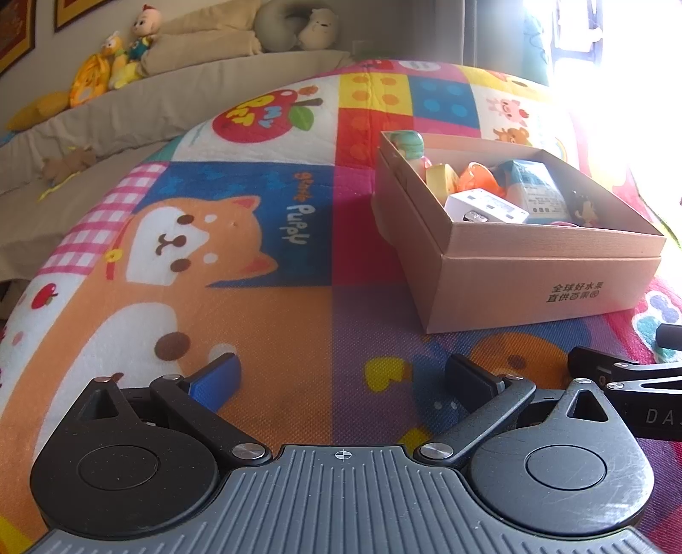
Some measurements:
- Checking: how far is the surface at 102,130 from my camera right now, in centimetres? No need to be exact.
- The surface at 102,130 lies at roughly 91 cm from the camera.
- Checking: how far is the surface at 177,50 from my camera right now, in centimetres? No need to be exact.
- The surface at 177,50 lies at roughly 82 cm from the camera.
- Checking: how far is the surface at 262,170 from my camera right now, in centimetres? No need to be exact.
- The surface at 262,170 lies at roughly 33 cm from the camera.
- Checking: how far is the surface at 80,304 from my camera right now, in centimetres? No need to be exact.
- The surface at 80,304 lies at roughly 18 cm from the camera.
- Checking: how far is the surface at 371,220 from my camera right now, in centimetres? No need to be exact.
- The surface at 371,220 lies at roughly 28 cm from the camera.
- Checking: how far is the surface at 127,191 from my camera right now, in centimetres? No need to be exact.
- The surface at 127,191 lies at roughly 28 cm from the camera.
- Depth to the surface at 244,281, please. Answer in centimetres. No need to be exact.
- Measured from the camera, the surface at 244,281 is 21 cm away.
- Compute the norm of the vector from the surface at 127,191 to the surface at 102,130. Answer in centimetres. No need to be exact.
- Taking depth into account, the surface at 127,191 and the surface at 102,130 are 110 cm apart.
